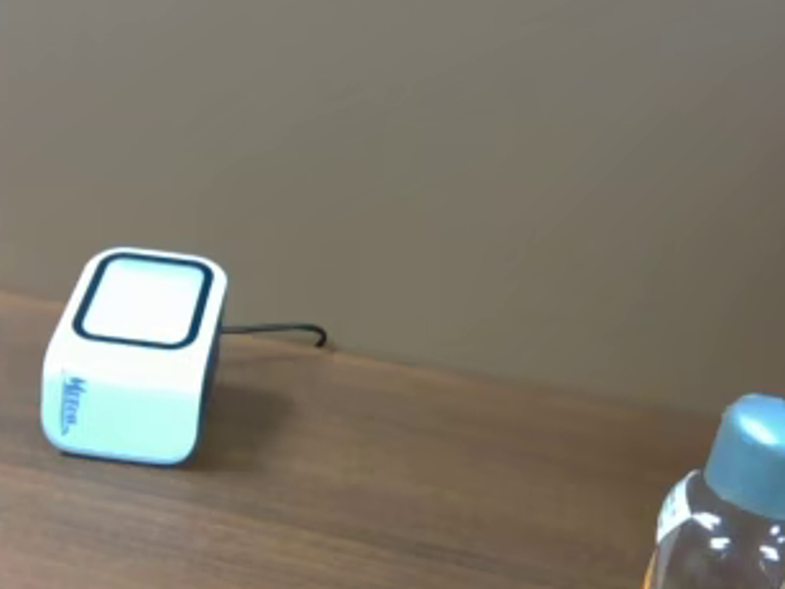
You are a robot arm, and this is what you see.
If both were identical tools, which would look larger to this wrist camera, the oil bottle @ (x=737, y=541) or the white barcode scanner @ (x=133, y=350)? the oil bottle
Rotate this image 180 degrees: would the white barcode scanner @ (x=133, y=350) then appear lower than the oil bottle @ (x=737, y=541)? yes
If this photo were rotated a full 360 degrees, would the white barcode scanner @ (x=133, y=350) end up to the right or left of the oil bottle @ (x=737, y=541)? left
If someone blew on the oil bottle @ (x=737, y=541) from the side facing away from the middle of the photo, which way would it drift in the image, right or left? left
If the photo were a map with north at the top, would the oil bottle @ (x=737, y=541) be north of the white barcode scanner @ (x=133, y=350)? no
